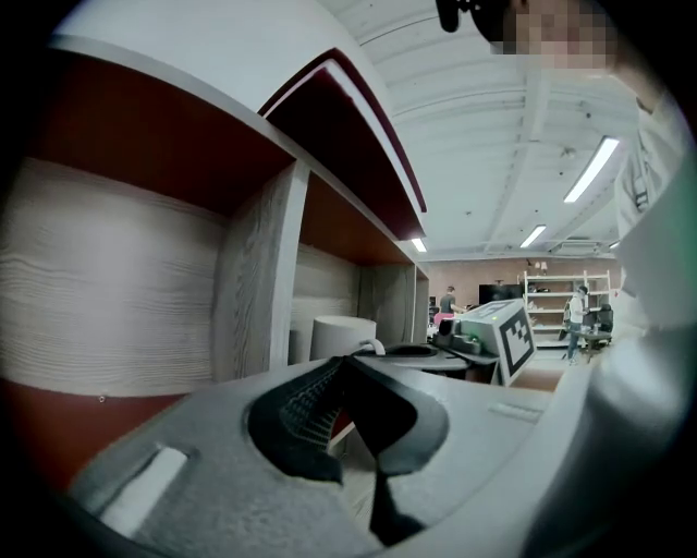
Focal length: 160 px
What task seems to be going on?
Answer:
A gripper seems to be handling a white cup at a shelf.
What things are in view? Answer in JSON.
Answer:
["shelf unit", "white cup", "black gripper fingers", "black-and-white square marker", "ceiling lights", "white storage rack", "people"]
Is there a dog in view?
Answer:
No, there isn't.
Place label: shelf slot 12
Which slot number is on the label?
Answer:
The label gives slot 12.
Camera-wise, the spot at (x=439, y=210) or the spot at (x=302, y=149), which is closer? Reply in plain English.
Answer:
Of the spot at (x=439, y=210) and the spot at (x=302, y=149), the shallower in depth is the spot at (x=302, y=149).
